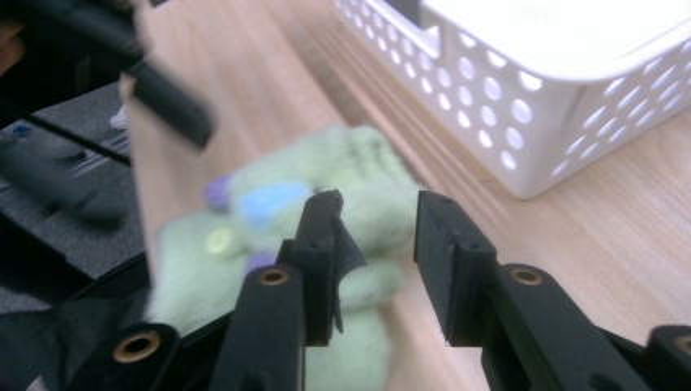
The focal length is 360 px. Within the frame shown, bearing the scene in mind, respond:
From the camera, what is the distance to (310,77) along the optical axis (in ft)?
0.775

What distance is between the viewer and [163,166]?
219mm

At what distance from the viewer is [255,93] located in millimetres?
239

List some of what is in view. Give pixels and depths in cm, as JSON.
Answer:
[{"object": "cloth", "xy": [245, 245], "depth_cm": 12.8}]

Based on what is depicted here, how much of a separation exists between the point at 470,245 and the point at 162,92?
0.453ft

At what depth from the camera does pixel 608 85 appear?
0.103 m

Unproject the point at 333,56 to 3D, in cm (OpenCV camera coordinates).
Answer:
(-0.8, -9.6, 24.3)

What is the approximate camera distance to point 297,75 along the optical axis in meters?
0.239

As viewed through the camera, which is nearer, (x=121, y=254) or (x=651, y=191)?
(x=651, y=191)

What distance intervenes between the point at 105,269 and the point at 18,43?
995 mm

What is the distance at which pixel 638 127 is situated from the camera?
0.509 feet

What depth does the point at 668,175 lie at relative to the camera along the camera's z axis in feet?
0.517

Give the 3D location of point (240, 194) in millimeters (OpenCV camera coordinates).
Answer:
(-40, 0, 137)

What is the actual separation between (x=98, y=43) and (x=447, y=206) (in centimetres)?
14.8

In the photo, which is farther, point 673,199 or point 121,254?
point 121,254

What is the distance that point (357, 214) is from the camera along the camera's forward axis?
10.8cm

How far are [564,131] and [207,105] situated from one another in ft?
0.699

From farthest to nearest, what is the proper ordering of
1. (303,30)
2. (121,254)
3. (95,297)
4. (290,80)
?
(121,254) > (95,297) > (303,30) > (290,80)
